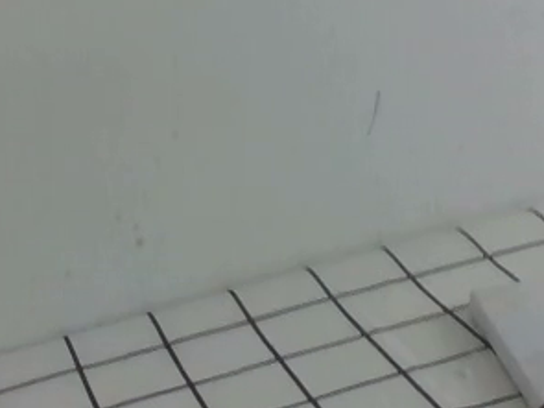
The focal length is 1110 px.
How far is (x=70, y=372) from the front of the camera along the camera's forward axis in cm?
58.4

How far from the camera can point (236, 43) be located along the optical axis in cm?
57.0

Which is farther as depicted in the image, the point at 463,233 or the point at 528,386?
the point at 463,233

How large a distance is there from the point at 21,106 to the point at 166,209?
0.346 ft

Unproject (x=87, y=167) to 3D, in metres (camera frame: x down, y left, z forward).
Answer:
(-0.019, 0.094, 0.564)

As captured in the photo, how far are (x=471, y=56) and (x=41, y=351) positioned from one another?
0.29 meters

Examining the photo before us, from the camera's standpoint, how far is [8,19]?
51.0cm

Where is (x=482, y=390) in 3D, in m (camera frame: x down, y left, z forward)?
(0.090, -0.101, 0.552)

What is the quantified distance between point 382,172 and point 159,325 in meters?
0.16

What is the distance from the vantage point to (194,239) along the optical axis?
0.61 m

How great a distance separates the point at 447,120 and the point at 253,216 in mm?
127

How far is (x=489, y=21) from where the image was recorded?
63.4 cm

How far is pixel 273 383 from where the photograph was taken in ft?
1.86

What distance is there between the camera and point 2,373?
586 mm

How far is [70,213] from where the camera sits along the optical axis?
1.879ft

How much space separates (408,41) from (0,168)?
9.14 inches

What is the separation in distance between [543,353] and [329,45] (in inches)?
7.50

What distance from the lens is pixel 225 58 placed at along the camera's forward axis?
571mm

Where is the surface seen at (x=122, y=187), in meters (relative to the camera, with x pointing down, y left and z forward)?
(-0.009, 0.078, 0.580)
